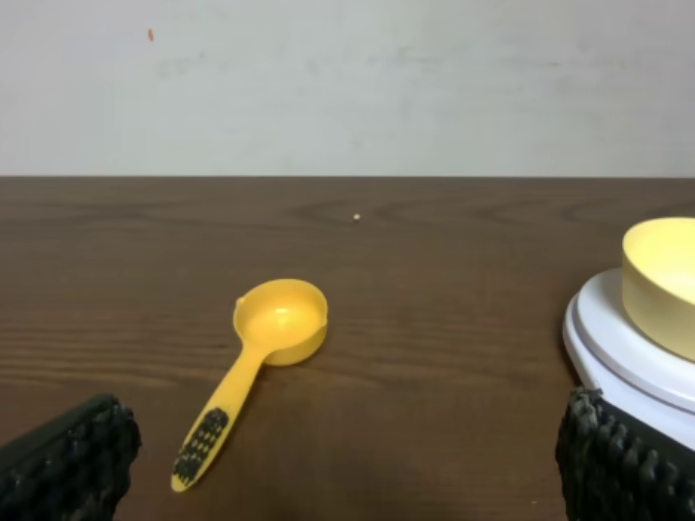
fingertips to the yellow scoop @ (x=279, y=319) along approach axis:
22.6 centimetres
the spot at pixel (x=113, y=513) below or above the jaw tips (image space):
below
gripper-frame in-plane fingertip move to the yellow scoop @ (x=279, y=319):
5.2 centimetres to the left; 12.7 centimetres down
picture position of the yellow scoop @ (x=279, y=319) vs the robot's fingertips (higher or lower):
higher
